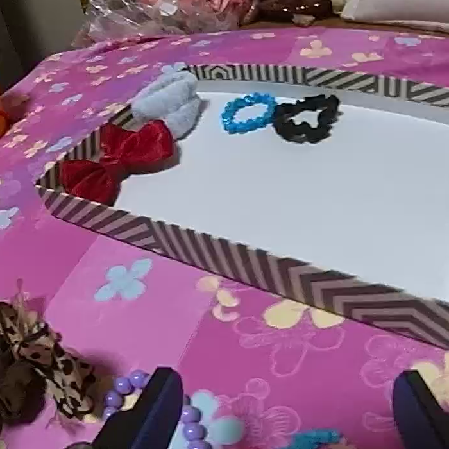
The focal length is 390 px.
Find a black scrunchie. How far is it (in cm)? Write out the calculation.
Pixel: (296, 131)
Opposite edges: (272, 119), (337, 119)
Size in the image = 337 − 272 = 65 px
Physical size ≈ 5.6 cm
Depth = focal length × physical size / size in the image = 390 × 5.6 / 65 = 33.6 cm
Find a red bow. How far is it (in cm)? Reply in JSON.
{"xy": [128, 152], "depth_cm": 31.1}
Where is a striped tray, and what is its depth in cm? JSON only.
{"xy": [389, 308], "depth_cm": 17.6}
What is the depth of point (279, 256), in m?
0.18
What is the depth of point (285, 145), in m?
0.32
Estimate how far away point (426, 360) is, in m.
0.18
